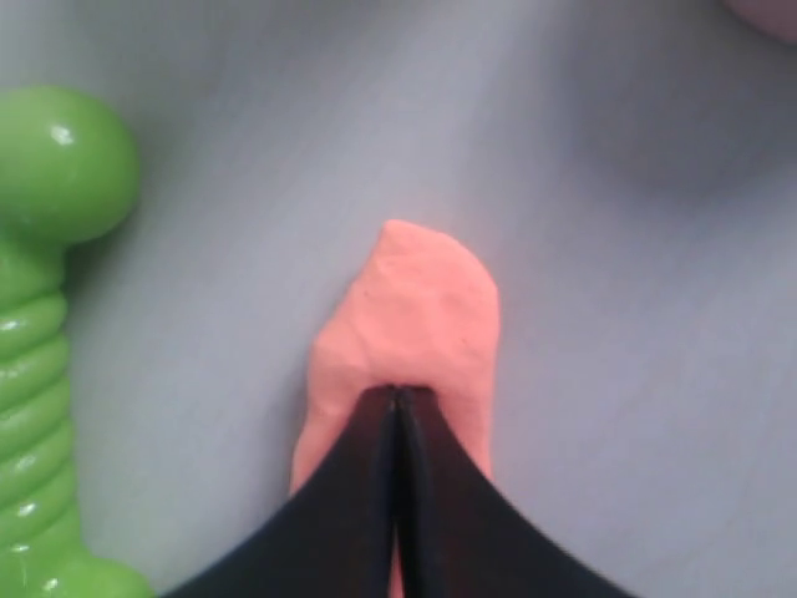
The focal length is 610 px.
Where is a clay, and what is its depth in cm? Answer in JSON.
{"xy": [416, 323], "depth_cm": 12.1}
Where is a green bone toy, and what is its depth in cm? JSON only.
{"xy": [67, 152], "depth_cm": 11.2}
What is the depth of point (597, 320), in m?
0.131
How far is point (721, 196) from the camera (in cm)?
12.6
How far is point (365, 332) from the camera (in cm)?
12.1
